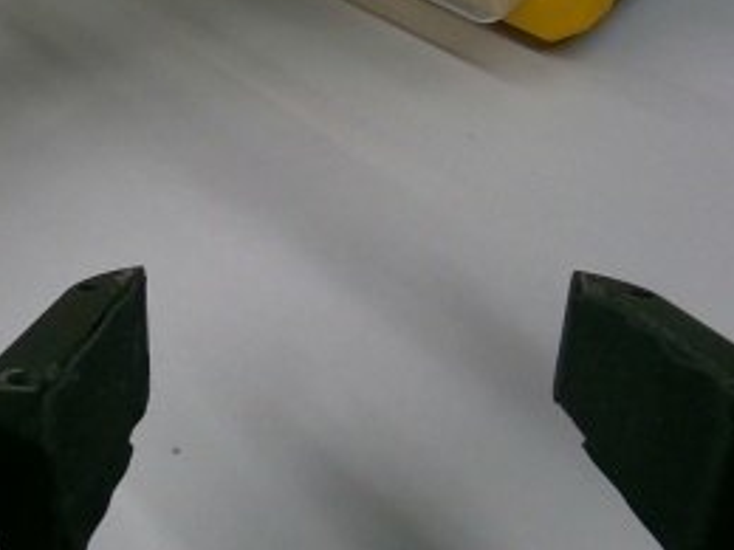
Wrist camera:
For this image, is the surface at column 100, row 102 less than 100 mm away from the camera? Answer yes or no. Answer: no
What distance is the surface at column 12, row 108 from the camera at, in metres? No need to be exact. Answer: roughly 0.21 m
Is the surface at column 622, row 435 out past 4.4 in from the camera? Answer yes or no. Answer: no
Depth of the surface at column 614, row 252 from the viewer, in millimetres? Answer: roughly 184 mm
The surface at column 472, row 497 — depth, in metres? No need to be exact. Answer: roughly 0.15 m
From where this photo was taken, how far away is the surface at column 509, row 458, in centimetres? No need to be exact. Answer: roughly 15 cm
